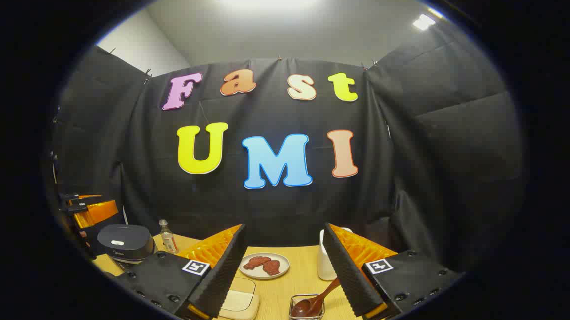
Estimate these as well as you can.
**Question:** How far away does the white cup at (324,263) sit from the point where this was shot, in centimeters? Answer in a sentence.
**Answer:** In camera coordinates, the white cup at (324,263) has a depth of 36.5 centimeters.

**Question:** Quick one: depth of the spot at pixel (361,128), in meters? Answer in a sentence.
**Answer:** Along the camera's viewing axis, the spot at pixel (361,128) is 0.884 meters out.

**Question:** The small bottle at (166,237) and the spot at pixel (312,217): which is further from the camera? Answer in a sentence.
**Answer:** Measured from the camera, the farther of the small bottle at (166,237) and the spot at pixel (312,217) is the spot at pixel (312,217).

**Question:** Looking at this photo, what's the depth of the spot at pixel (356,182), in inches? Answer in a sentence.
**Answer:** The distance from the camera to the spot at pixel (356,182) is 32.8 inches.

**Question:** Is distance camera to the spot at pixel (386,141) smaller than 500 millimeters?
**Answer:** no

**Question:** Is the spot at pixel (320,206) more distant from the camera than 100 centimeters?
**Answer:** no

